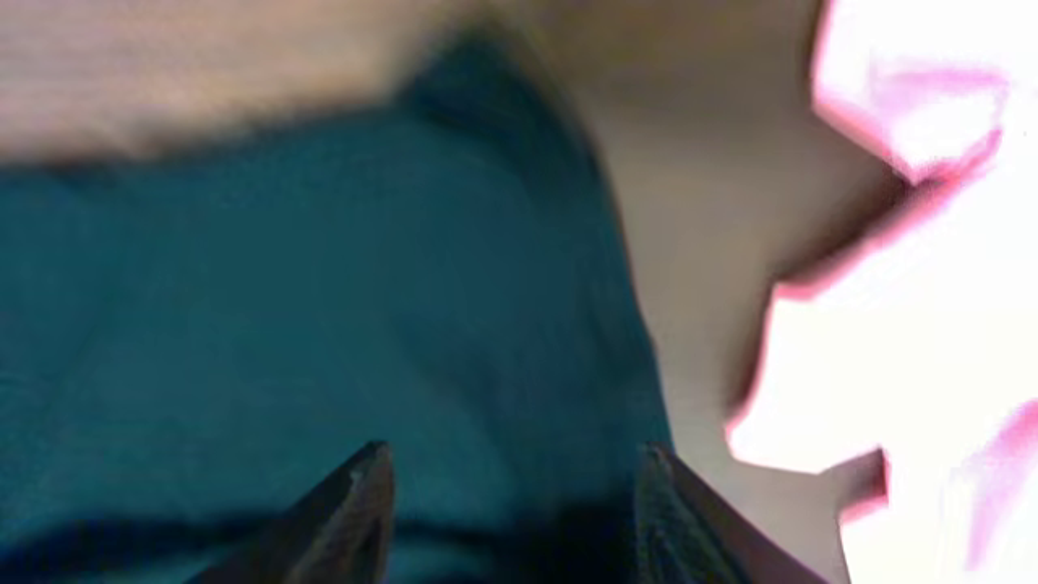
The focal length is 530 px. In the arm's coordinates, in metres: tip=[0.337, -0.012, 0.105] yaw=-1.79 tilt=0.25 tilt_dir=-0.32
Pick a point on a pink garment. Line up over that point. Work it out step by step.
Pink garment: at (899, 365)
Going straight down, the gripper lands at: (507, 325)
Error right in the picture ≈ 0.146 m
Error up in the picture ≈ -0.011 m
Picture right, in the arm's axes = (cos(yaw), sin(yaw)) = (cos(-1.79), sin(-1.79)) = (-0.217, -0.976)
Picture up, in the arm's axes = (-sin(yaw), cos(yaw)) = (0.976, -0.217)
Move = error right × picture right + error up × picture up = 0.146 × (-0.217, -0.976) + (-0.011) × (0.976, -0.217) = (-0.042, -0.140) m
Target = tip + move = (0.337, -0.012) + (-0.042, -0.140) = (0.295, -0.152) m
Distance to move = √((-0.042)² + (-0.140)²) = 0.146 m
Lined up before the move (within 0.02 m)? 0.146 ≥ 0.02, so no
